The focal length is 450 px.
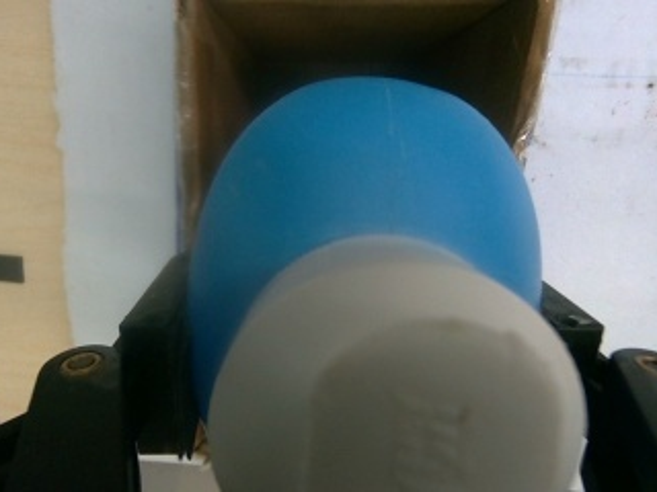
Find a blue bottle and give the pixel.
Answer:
(366, 193)

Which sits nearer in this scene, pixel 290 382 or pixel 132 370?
pixel 290 382

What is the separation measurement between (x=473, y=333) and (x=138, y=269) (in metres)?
0.294

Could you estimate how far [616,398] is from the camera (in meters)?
0.070

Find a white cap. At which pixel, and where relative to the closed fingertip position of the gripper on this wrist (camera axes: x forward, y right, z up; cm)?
[397,370], offset (-6.2, 0.7, -0.7)

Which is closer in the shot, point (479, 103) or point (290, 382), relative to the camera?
point (290, 382)

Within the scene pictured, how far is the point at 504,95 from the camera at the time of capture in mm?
138

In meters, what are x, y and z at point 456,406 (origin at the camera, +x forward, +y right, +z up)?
(0.053, 0.015, -0.019)

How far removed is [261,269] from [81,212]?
0.277 meters

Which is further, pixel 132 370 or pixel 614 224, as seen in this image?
pixel 614 224

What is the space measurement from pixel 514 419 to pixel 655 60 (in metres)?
0.317

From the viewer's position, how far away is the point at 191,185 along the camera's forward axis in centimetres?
13.3

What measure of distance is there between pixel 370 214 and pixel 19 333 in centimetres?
36.9

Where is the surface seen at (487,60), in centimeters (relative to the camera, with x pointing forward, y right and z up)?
(15.1, 5.2, 6.2)

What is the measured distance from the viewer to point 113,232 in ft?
0.983

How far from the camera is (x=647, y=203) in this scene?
30.3 cm

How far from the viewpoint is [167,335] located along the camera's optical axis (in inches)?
2.86

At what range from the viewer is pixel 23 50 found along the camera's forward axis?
0.922ft

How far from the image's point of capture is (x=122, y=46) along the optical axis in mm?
273
